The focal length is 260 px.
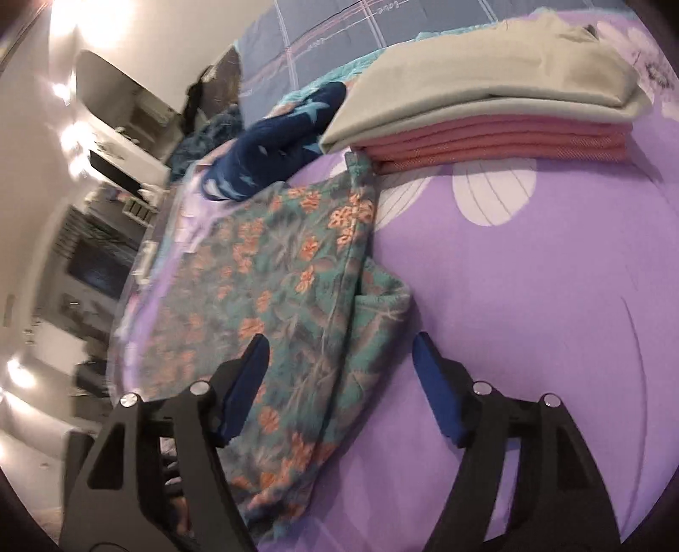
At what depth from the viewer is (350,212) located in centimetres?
15.6

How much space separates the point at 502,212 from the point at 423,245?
0.140 ft

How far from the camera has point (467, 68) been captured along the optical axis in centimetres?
10.7

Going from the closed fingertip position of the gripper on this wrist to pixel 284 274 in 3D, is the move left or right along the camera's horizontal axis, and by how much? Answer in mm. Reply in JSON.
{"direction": "left", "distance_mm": 41}

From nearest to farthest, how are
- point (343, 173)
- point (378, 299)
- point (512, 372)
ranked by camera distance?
point (512, 372)
point (378, 299)
point (343, 173)

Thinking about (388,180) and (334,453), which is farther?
(388,180)

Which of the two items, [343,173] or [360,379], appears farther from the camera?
[343,173]

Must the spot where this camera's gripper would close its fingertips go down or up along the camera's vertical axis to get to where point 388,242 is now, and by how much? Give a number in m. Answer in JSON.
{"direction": "up", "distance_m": 0.051}

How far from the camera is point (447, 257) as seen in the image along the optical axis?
11.2 centimetres

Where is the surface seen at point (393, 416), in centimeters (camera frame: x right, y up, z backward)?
(2.2, -6.2, -9.6)

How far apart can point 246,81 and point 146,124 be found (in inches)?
150.79

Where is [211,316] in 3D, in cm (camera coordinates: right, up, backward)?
(-13.9, -5.1, -25.5)

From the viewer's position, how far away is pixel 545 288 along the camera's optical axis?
3.04 inches

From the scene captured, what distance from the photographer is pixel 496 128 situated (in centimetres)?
10.0

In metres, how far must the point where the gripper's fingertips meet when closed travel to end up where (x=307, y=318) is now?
0.027

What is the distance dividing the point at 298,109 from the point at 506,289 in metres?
0.310

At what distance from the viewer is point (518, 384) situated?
0.228 ft

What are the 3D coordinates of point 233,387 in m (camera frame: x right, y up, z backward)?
(-0.036, -0.040, -0.076)

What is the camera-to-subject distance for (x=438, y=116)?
4.42 inches

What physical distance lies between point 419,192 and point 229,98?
1277 mm

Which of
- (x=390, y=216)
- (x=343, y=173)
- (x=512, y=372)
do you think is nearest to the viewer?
(x=512, y=372)

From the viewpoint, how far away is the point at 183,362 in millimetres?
262

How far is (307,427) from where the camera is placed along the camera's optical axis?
4.43 inches

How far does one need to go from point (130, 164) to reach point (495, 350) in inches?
150.54

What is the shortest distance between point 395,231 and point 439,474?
0.119 m

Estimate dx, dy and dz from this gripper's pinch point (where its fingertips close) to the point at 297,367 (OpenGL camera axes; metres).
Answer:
(-0.025, -0.018, -0.008)
